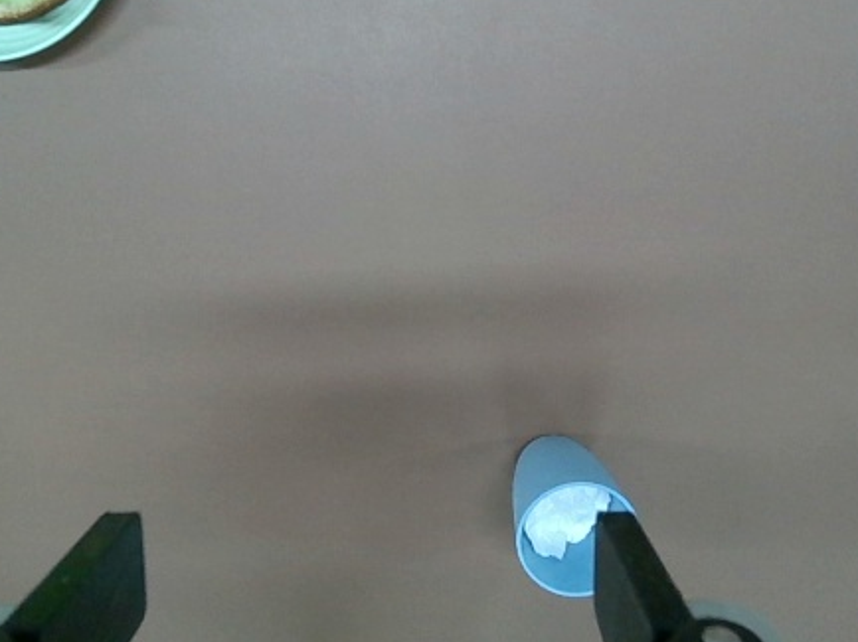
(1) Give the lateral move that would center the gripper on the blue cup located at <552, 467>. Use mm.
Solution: right 99
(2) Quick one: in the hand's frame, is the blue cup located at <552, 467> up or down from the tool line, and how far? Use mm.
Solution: down 121
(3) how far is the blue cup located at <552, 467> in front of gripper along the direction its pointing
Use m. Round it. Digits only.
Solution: 0.34
